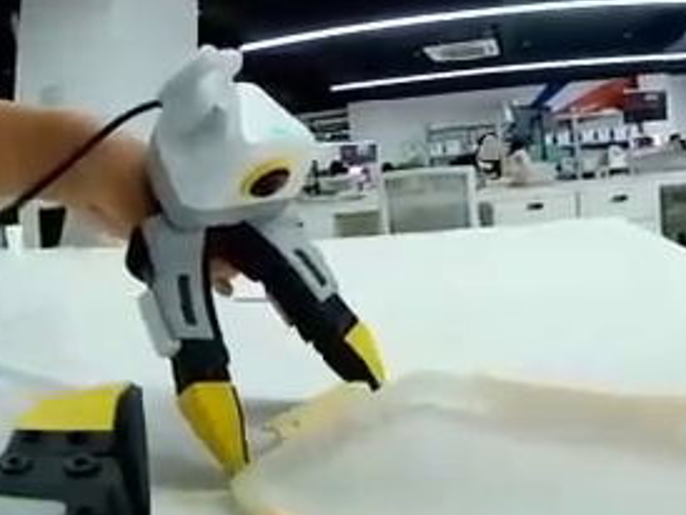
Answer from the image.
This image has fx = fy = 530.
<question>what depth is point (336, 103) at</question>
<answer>525cm</answer>
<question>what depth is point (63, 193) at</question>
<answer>27cm</answer>
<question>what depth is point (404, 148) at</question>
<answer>515cm</answer>
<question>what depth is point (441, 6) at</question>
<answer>455cm</answer>
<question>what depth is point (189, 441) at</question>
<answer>28cm</answer>
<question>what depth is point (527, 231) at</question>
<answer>103cm</answer>
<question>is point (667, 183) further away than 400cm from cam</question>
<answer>nope</answer>
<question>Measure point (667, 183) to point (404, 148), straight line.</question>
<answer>320cm</answer>
